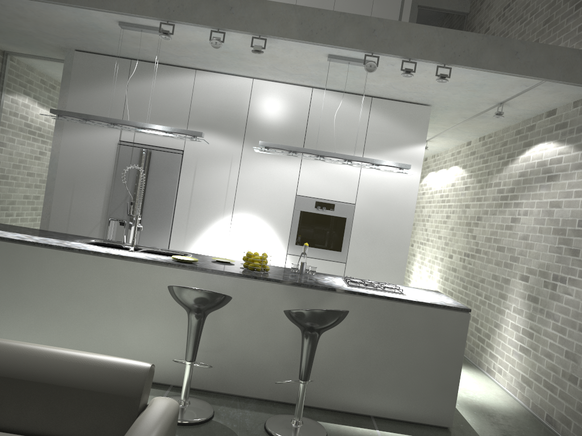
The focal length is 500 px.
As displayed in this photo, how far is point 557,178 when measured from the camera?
195 inches

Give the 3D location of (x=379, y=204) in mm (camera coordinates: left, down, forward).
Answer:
(-1031, -162, 5881)

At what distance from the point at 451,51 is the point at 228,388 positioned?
3392mm

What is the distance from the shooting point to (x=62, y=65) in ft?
21.3

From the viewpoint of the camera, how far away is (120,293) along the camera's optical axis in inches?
157

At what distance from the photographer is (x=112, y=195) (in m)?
5.84

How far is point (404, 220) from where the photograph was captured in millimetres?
5888

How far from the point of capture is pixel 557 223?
482 cm

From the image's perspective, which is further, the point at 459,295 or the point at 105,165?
the point at 459,295

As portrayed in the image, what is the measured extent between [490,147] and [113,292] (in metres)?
5.20

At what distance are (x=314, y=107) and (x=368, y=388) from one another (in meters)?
3.25

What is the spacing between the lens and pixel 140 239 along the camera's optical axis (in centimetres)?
585

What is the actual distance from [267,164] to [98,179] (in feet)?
6.48

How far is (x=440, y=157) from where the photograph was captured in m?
9.15

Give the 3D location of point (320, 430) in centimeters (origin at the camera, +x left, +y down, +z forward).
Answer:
(-20, 149, 353)

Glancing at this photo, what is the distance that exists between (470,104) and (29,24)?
4734mm

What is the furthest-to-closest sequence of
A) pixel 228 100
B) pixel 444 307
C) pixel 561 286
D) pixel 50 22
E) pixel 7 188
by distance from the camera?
pixel 7 188
pixel 228 100
pixel 50 22
pixel 561 286
pixel 444 307

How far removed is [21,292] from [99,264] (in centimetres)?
65

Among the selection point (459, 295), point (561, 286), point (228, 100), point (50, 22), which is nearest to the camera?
point (561, 286)

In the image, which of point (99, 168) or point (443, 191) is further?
point (443, 191)

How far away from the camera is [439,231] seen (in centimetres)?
852

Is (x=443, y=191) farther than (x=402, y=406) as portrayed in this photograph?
Yes

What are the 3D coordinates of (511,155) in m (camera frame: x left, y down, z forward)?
(-2.67, -0.75, 6.10)
